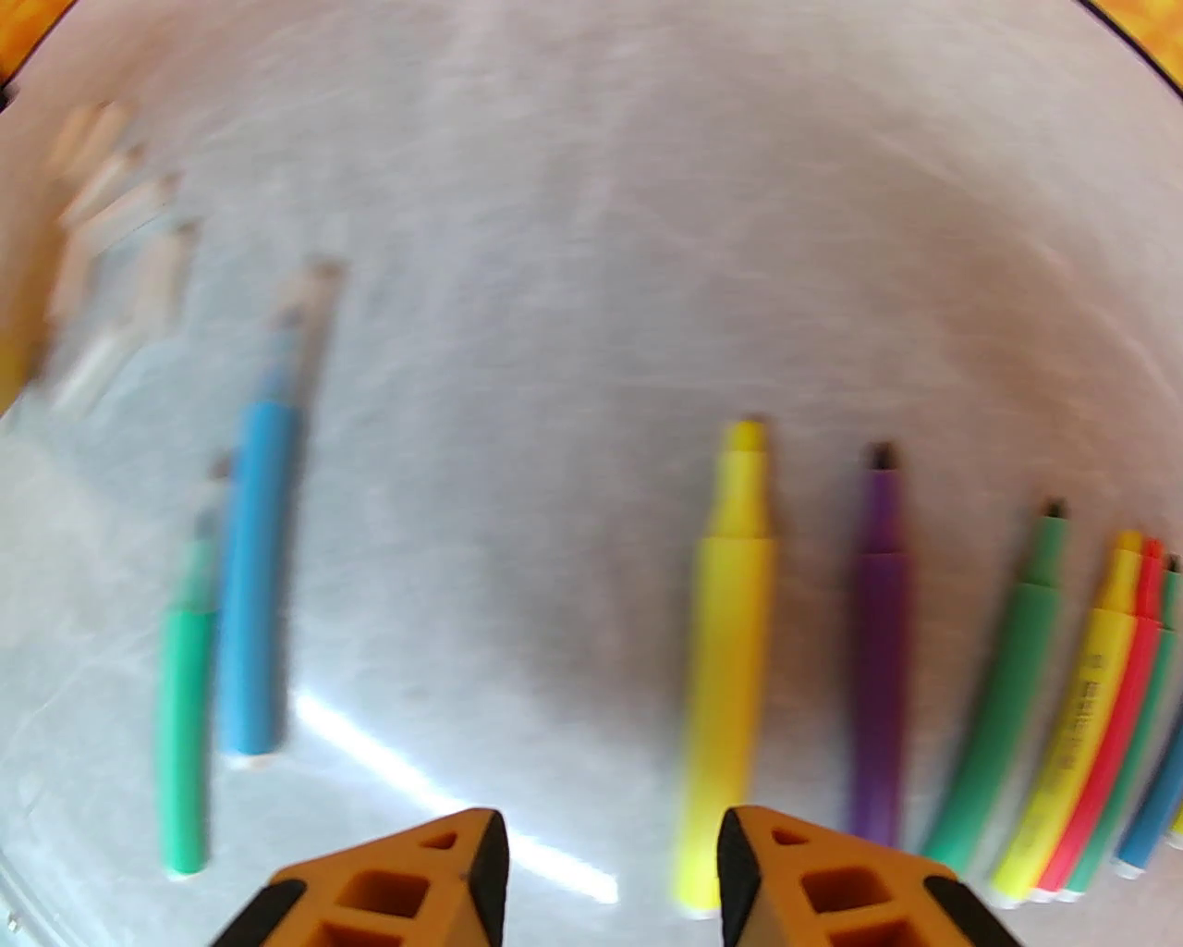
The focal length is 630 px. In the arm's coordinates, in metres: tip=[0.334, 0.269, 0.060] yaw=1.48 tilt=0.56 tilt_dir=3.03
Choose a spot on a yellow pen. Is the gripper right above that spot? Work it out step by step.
Yellow pen: pixel (727, 648)
Going straight down, the gripper lands at: (603, 726)
Gap right in the picture ~ 0.027 m
Gap up in the picture ~ 0.022 m
Picture right, in the arm's axes = (cos(yaw), sin(yaw)) = (cos(1.48), sin(1.48)) = (0.091, 0.996)
Picture up, in the arm's axes = (-sin(yaw), cos(yaw)) = (-0.996, 0.091)
Move = gap right * picture right + gap up * picture up = 0.027 * (0.091, 0.996) + 0.022 * (-0.996, 0.091) = (-0.019, 0.029) m
Goal = tip + move = (0.334, 0.269) + (-0.019, 0.029) = (0.315, 0.298) m
Length of the move = sqrt((-0.019)**2 + 0.029**2) = 0.035 m
Lined up (within 0.02 m)? 0.035 >= 0.02, so no
